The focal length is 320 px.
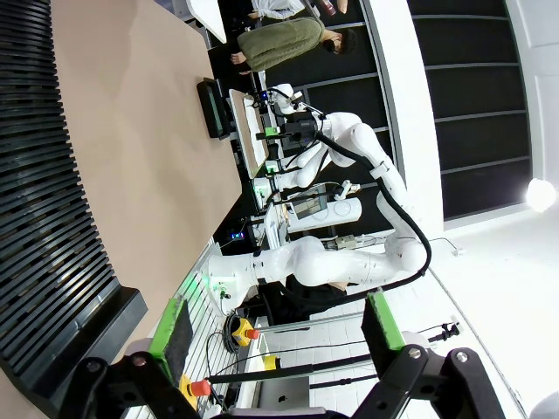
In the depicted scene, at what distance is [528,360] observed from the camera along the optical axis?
2.066m

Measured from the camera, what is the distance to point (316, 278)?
3.224 feet

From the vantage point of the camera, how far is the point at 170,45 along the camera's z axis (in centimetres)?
65.9

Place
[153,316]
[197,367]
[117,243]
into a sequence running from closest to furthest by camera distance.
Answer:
1. [117,243]
2. [153,316]
3. [197,367]

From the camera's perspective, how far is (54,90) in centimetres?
25.7

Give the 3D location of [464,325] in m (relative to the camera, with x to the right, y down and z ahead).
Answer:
(2.005, 1.200, 2.872)

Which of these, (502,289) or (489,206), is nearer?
(502,289)

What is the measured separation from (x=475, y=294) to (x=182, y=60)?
3890 millimetres

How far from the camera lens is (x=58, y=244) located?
0.247 m

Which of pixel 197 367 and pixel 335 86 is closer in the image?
pixel 197 367

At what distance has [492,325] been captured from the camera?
8.834 ft

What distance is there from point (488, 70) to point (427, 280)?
355.5 centimetres

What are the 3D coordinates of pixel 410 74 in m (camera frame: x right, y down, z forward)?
(1.933, -2.046, 4.052)

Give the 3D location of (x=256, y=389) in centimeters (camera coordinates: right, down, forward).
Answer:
(-8.7, 68.0, 109.7)

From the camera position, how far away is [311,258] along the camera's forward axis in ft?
3.211

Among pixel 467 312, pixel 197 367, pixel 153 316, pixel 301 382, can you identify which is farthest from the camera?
pixel 467 312

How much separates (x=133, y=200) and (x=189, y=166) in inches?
10.45

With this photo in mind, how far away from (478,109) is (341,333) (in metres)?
4.078

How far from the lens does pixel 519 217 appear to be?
174.65 inches

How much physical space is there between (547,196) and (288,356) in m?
3.123

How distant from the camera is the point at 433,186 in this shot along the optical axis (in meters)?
4.590

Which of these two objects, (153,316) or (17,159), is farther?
(153,316)

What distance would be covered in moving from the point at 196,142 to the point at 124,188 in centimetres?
36.9
